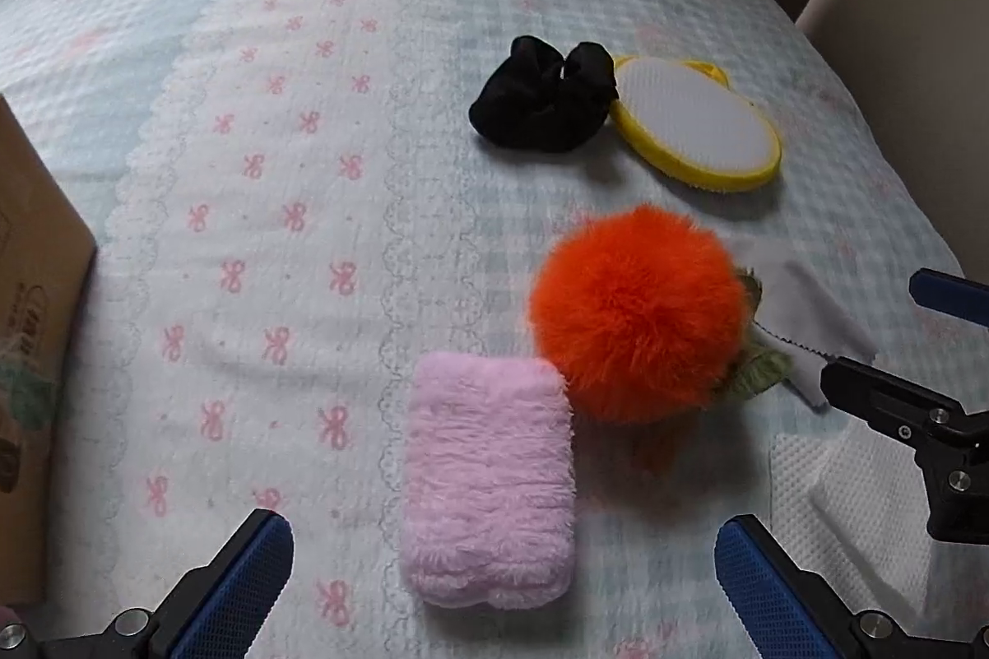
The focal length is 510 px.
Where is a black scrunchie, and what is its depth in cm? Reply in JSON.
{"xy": [540, 101], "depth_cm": 21.2}
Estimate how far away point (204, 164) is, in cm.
20.0
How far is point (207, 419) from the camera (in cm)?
16.4
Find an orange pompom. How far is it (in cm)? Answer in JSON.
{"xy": [640, 301], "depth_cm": 14.0}
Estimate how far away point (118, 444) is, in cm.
15.4
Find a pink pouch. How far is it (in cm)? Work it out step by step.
Position in the image: (489, 468)
Endpoints: (486, 602), (493, 358)
Apparent span = sqrt((493 - 486)**2 + (602 - 358)**2) = 244 px
True span ~ 7.2 cm
Depth = focal length * true span / apparent span = 510 * 7.2 / 244 = 15.0 cm
